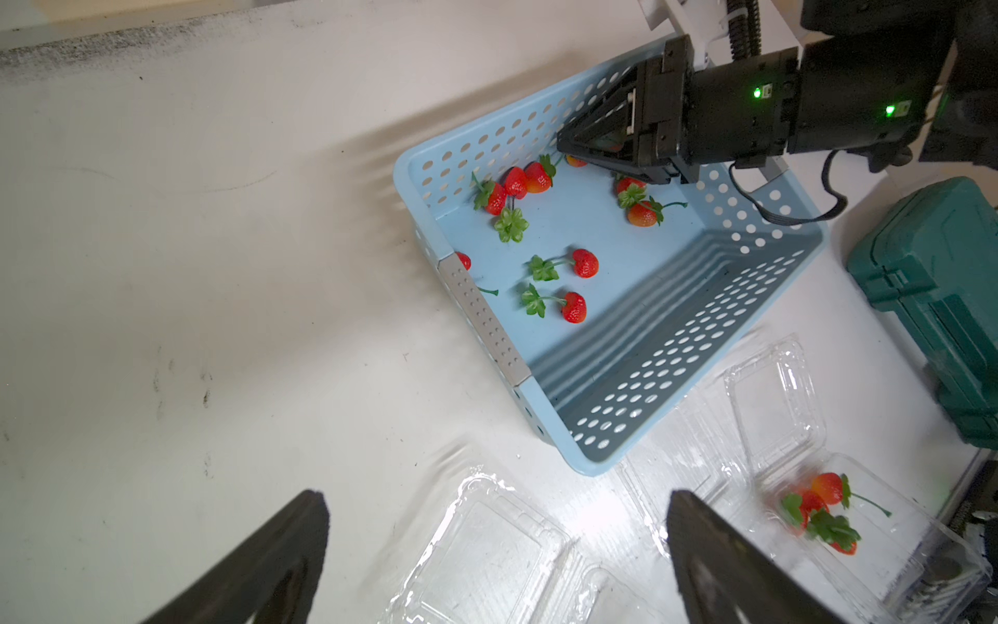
How far forward is the light blue perforated basket seen at [669, 379], measured from the fingertips along where the gripper points? Measure in cm. A rough figure will do.
13 centimetres
